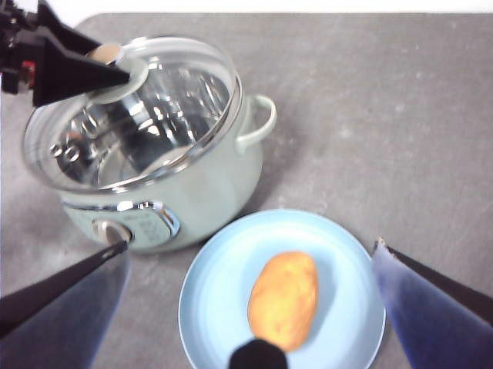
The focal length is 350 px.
**If a finger tracing straight across the picture must touch the lid before the potato, does it start from the left or right?**
left

**Suppose someone stood far beyond both objects, looking straight back toward the camera. Which would be farther from them, the lid or the potato?**
the potato

**If you trim the photo inward from its right edge, which gets cut off first, the potato or the lid?**
the potato

**If the photo were a map with north at the top, would the lid be south of the potato?**
no

